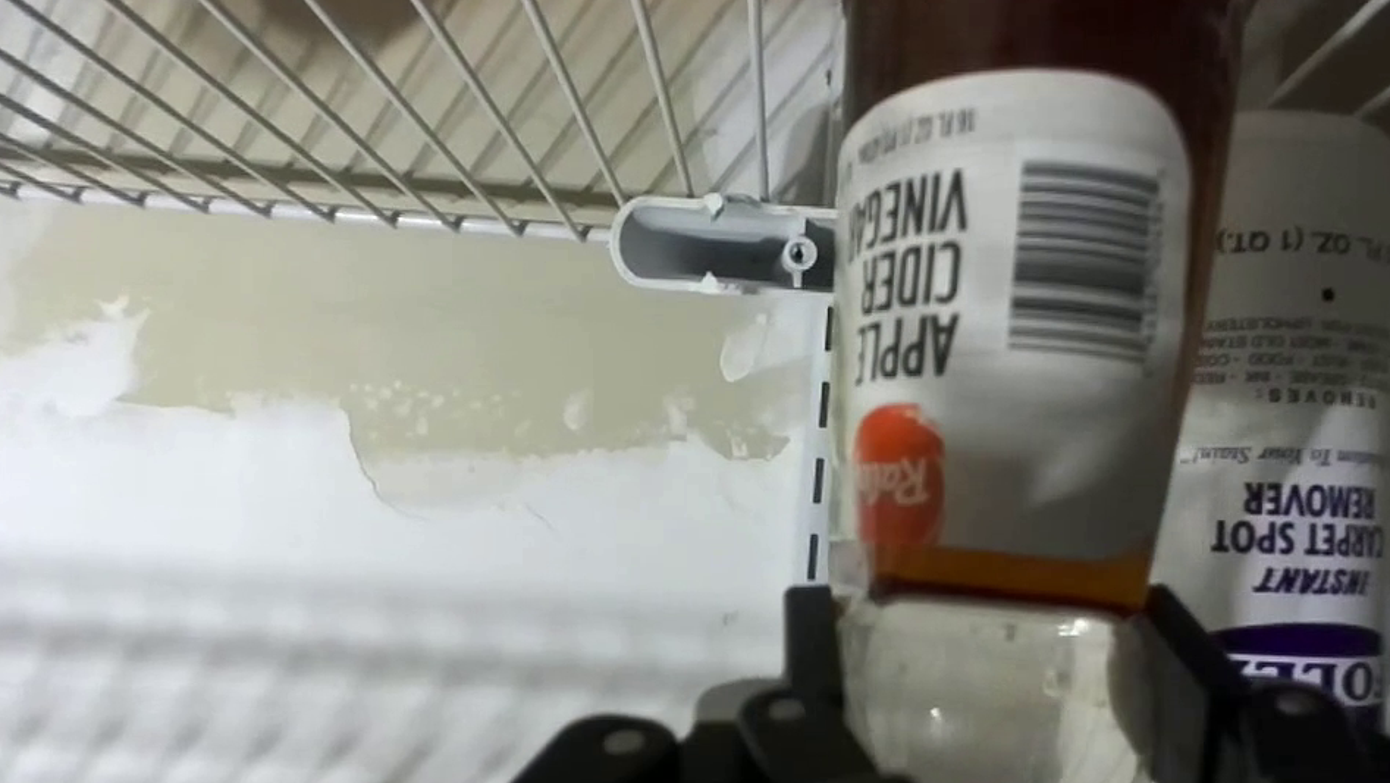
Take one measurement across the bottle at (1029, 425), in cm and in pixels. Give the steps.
Physical size ≈ 4.7 cm
Edge pixels: (835, 416), (1177, 432)
Apparent size = √((1177 − 835)² + (432 − 416)²) = 342 px
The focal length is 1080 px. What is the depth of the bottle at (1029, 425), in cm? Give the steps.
Distance = focal length × physical size ÷ apparent size = 1080 × 4.7 ÷ 342 = 14.8 cm
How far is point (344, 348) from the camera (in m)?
0.45
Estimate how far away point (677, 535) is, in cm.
44.7
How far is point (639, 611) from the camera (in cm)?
44.8
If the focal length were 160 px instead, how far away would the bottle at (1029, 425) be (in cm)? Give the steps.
Distance = focal length × physical size ÷ apparent size = 160 × 4.7 ÷ 342 = 2.2 cm
